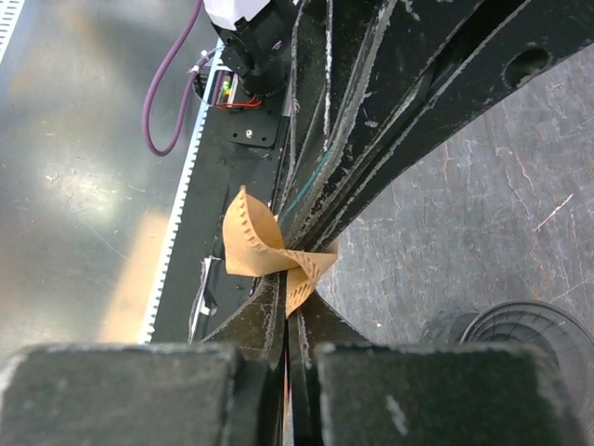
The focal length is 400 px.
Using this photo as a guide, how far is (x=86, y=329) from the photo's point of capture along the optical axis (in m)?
0.501

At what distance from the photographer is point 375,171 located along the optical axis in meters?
0.103

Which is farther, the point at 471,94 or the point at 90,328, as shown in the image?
the point at 90,328

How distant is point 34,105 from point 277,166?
382 mm

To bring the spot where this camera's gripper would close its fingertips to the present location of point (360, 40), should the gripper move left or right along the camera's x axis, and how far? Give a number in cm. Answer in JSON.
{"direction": "right", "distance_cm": 2.1}

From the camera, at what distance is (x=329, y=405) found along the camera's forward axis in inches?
1.33

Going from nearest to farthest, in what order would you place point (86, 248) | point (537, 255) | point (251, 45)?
point (251, 45), point (537, 255), point (86, 248)

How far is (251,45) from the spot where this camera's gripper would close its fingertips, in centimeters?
34.0

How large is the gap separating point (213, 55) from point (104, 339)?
0.416 m

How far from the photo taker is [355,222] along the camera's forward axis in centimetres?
50.3

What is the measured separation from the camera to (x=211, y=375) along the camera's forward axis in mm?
33

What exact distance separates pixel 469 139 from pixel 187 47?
0.421 m

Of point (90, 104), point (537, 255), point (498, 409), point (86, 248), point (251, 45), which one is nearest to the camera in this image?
point (498, 409)

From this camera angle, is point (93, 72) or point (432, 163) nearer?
point (432, 163)

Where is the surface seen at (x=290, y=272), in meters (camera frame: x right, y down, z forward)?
(-0.002, 0.016, 0.125)

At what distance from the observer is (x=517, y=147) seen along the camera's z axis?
1.664 feet

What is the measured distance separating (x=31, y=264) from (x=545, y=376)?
0.624 m

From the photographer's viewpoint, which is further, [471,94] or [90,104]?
[90,104]

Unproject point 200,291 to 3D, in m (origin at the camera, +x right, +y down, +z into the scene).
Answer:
(-0.119, 0.085, 0.496)

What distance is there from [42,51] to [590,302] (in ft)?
2.706

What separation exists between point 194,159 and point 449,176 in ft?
1.098

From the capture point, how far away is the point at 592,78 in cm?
51.9

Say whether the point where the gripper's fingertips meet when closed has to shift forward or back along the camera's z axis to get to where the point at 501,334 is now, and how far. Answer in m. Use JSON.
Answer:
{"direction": "forward", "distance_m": 0.189}

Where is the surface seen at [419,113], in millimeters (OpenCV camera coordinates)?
(28, -25, 91)

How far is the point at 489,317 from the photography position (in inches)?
12.06

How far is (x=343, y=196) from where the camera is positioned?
107 mm

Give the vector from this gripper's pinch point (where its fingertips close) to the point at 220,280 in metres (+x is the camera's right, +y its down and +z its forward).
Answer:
(-0.092, 0.053, 0.349)
